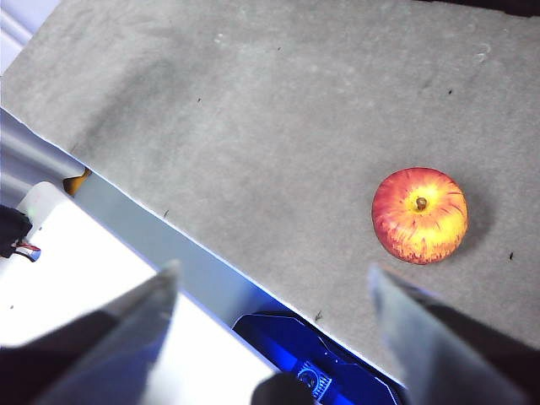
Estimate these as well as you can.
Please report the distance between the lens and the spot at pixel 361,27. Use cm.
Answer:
Its depth is about 44.5 cm.
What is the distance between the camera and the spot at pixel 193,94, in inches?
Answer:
Estimated at 20.1 in.
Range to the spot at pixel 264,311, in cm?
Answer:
Roughly 115.6 cm from the viewpoint.
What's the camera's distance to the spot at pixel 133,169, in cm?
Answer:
49.5 cm.
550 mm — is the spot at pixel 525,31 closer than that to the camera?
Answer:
Yes
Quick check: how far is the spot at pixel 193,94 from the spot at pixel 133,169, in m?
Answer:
That's roughly 0.127 m.
